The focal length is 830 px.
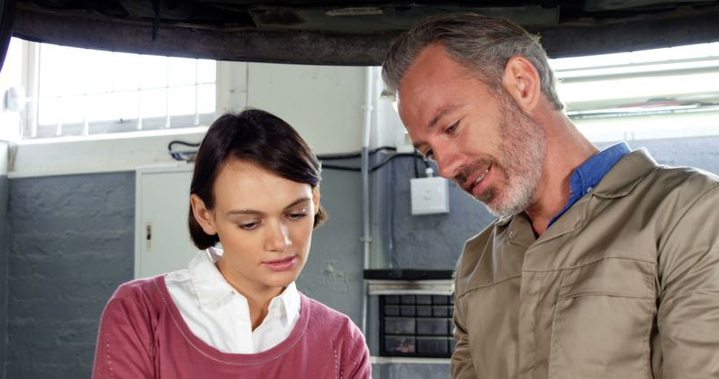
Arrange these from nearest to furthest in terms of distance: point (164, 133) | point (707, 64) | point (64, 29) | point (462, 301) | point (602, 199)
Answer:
point (602, 199) → point (462, 301) → point (64, 29) → point (707, 64) → point (164, 133)

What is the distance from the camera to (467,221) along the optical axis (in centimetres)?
364

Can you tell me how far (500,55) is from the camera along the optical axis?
1411mm

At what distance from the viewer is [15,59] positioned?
5146 mm

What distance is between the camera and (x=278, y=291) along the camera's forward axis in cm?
160

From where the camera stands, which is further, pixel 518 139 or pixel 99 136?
pixel 99 136

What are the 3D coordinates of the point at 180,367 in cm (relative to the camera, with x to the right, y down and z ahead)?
(-31, 31, 145)

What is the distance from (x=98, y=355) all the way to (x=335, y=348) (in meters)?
0.43

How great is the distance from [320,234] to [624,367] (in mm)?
2778

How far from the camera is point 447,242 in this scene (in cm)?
369

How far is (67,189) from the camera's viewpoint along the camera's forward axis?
4782 mm

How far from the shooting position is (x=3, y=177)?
16.2ft

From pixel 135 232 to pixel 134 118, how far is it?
2.91ft

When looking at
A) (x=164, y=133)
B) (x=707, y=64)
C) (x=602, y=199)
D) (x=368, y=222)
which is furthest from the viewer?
(x=164, y=133)

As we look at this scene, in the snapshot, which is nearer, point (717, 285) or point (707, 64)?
point (717, 285)

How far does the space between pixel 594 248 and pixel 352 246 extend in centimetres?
261

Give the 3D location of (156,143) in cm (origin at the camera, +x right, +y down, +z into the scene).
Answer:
(-111, -25, 460)

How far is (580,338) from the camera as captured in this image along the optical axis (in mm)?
1204

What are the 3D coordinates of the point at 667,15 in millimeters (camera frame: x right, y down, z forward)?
(662, -375, 1764)

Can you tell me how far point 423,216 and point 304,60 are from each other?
1948 millimetres

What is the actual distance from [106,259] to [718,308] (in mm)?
3995

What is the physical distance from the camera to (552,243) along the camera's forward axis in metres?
1.30

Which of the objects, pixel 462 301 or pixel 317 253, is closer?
pixel 462 301
